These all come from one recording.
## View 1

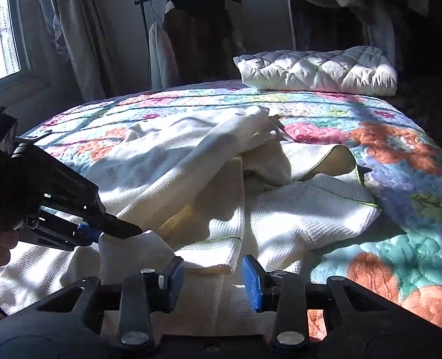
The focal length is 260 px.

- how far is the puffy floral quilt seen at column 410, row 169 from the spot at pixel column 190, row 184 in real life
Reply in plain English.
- The distance from the spot at pixel column 190, row 184 to the puffy floral quilt seen at column 410, row 169 is 30.8 cm.
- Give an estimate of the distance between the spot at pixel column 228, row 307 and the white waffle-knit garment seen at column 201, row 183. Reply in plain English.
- From the spot at pixel column 228, row 307 to the white waffle-knit garment seen at column 201, row 183 it is 14.7 cm.
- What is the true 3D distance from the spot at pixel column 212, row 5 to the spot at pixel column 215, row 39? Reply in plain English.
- The spot at pixel column 212, row 5 and the spot at pixel column 215, row 39 sit about 19.1 cm from each other.
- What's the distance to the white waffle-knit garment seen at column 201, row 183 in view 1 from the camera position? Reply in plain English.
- The z-distance from the camera to the white waffle-knit garment seen at column 201, row 183 in view 1 is 28.2 cm.
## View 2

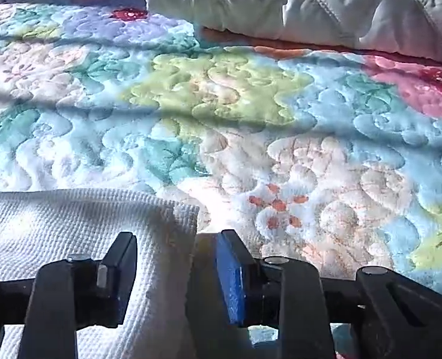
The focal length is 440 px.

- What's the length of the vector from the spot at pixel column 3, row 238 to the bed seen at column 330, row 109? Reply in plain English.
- A string stretched from the spot at pixel column 3, row 238 to the bed seen at column 330, row 109 would measure 23.7 cm.
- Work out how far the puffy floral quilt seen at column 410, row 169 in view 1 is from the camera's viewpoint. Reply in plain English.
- Along the camera's viewing axis, the puffy floral quilt seen at column 410, row 169 in view 1 is 31.1 cm out.
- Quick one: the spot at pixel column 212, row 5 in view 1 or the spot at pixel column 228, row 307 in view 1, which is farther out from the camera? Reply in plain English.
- Between the spot at pixel column 212, row 5 in view 1 and the spot at pixel column 228, row 307 in view 1, the one that lies farther from the camera is the spot at pixel column 212, row 5 in view 1.
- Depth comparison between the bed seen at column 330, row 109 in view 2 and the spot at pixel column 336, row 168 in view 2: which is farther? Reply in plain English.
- Seen from the camera, of the bed seen at column 330, row 109 in view 2 and the spot at pixel column 336, row 168 in view 2 the further one is the bed seen at column 330, row 109 in view 2.
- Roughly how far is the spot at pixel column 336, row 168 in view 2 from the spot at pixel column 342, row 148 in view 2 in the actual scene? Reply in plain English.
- The segment joining the spot at pixel column 336, row 168 in view 2 and the spot at pixel column 342, row 148 in view 2 has a length of 2.4 cm.
